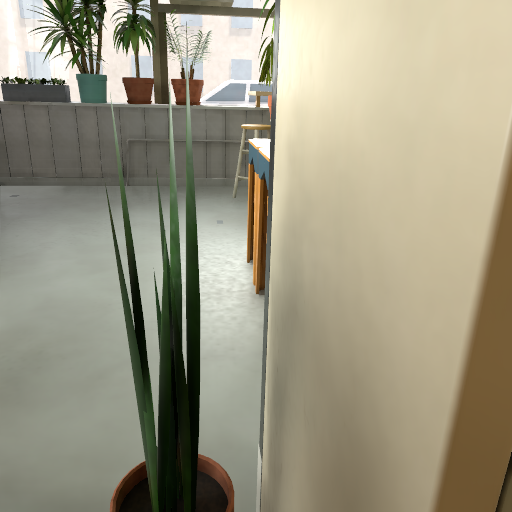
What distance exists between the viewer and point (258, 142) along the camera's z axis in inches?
96.28

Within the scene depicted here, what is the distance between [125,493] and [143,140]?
14.465 feet

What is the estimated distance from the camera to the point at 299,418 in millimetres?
576

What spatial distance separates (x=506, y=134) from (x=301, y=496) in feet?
1.732

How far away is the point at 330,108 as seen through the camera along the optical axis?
41.9 centimetres

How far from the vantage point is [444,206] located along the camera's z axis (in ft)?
0.741

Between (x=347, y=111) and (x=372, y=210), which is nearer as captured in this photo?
(x=372, y=210)

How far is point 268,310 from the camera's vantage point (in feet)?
2.724

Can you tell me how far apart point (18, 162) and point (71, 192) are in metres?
0.745

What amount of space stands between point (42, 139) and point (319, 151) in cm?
499.5

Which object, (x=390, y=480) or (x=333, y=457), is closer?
(x=390, y=480)

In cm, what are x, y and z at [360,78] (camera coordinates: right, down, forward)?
(7.9, -13.3, 34.0)

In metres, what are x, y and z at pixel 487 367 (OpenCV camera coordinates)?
(0.110, 0.053, 0.214)

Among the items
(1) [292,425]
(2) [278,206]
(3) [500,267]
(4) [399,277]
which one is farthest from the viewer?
(2) [278,206]

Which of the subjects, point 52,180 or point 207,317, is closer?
point 207,317

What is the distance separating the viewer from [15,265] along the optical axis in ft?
8.816

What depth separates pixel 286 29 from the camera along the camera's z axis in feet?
2.037

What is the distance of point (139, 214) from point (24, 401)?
2498mm

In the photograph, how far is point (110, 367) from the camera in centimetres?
172.6

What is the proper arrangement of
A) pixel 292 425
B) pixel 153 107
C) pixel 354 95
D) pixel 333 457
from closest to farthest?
pixel 354 95 < pixel 333 457 < pixel 292 425 < pixel 153 107

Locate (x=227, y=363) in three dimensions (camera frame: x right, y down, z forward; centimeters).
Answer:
(-11.2, 42.1, 177.3)

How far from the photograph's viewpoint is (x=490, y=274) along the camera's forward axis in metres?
0.197

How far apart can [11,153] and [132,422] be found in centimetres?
427.9
